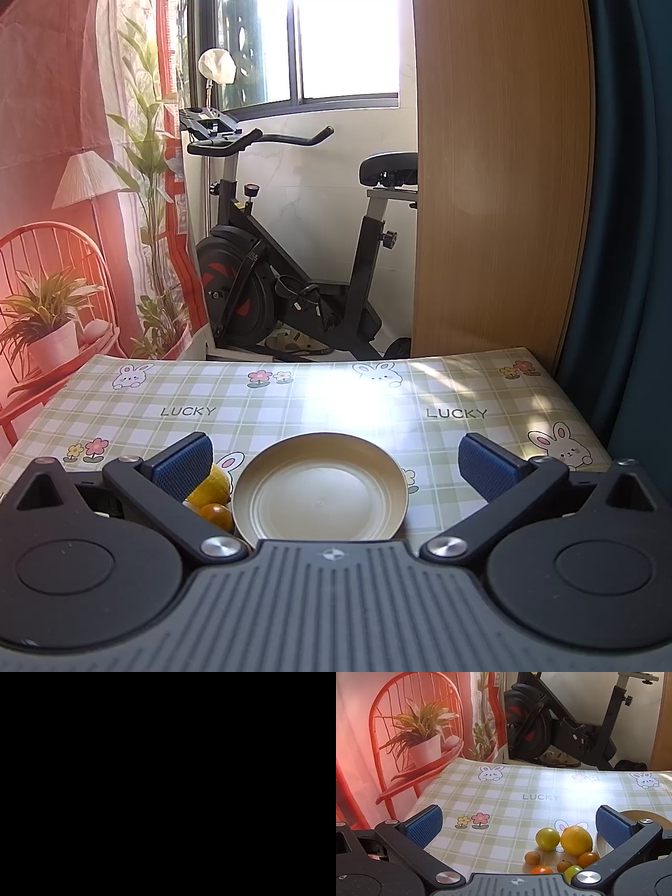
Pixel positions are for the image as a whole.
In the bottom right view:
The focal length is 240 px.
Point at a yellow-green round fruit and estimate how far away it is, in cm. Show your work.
Position in the image: (548, 838)
Edges: (535, 839), (560, 839)
Apparent size = 560 - 535 = 25 px
Actual size ≈ 4.7 cm
Distance from the camera = focal length × actual size / apparent size = 240 × 4.7 / 25 = 45.1 cm
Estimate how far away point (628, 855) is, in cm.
6.9
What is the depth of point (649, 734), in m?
1.414
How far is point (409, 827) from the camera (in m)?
0.097
